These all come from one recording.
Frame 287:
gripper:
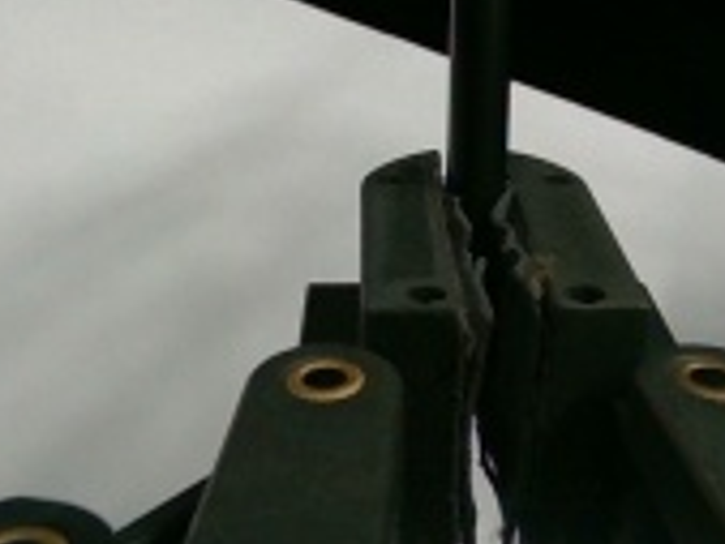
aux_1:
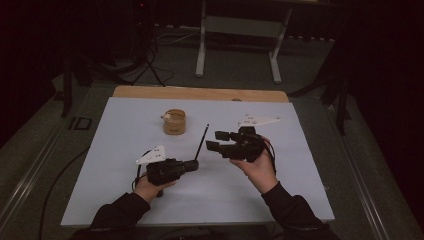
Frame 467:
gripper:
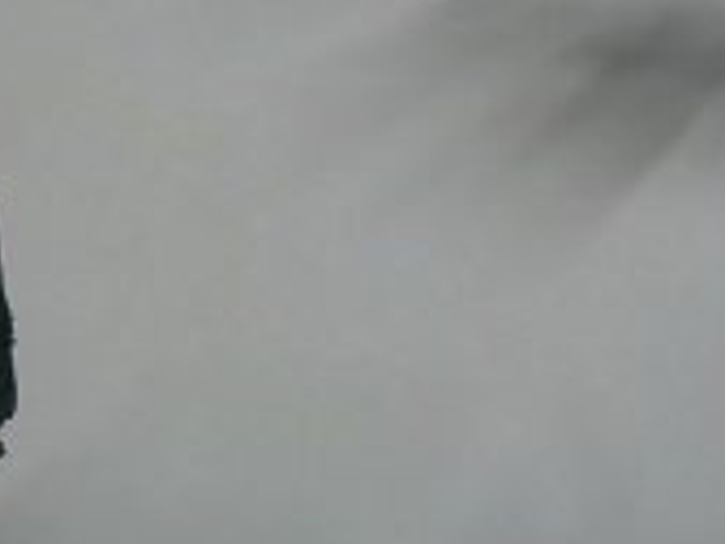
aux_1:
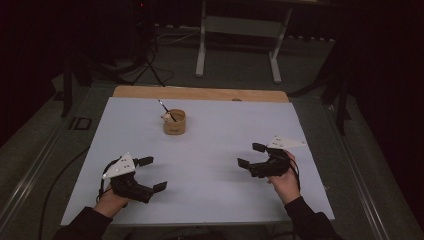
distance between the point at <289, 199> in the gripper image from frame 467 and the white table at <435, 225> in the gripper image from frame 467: 4.4 cm.
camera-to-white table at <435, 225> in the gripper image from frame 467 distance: 27.6 cm.
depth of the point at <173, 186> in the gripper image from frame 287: 32.8 cm.
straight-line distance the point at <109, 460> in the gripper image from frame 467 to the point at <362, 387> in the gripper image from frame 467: 6.0 cm.
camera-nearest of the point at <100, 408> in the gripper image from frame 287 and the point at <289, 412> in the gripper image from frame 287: The point at <289, 412> in the gripper image from frame 287.
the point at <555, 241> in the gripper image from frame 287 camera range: 8.9 cm.
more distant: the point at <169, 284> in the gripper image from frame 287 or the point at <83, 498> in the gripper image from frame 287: The point at <169, 284> in the gripper image from frame 287.
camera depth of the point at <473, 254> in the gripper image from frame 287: 10.2 cm.
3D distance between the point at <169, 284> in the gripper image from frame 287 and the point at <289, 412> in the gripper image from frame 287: 21.4 cm.
